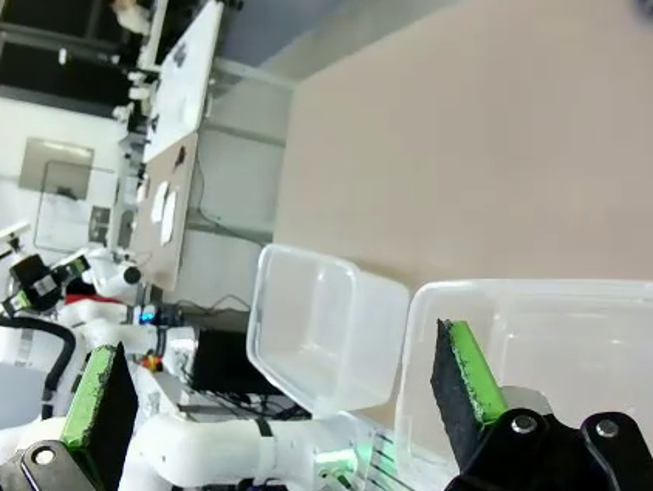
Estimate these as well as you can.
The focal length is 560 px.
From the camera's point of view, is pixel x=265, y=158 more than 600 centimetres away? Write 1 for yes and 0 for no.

0

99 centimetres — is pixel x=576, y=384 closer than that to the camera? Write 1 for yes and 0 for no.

1

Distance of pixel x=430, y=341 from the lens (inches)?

23.3 inches

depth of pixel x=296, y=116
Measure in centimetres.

118.3 centimetres

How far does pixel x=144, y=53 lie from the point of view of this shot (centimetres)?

491.0 centimetres

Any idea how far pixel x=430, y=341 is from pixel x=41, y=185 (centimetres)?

538.3 centimetres

